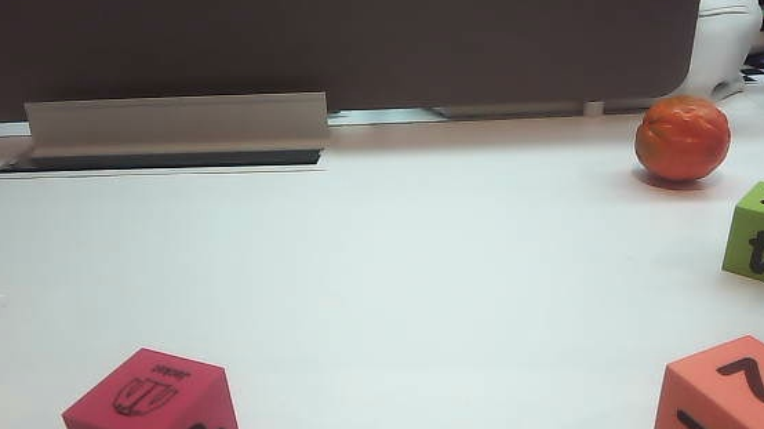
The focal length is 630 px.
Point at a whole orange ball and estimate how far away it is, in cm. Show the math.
Pixel: (683, 134)
Edges: (682, 95), (682, 180)
Apparent span = 180 - 95 = 85 px
Physical span ≈ 7.4 cm
Distance = focal length × physical span / apparent span = 630 × 7.4 / 85 = 54.8 cm
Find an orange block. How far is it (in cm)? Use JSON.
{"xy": [741, 411], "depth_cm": 25.2}
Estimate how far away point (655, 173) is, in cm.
56.8
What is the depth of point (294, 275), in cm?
47.0
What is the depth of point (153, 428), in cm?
26.4
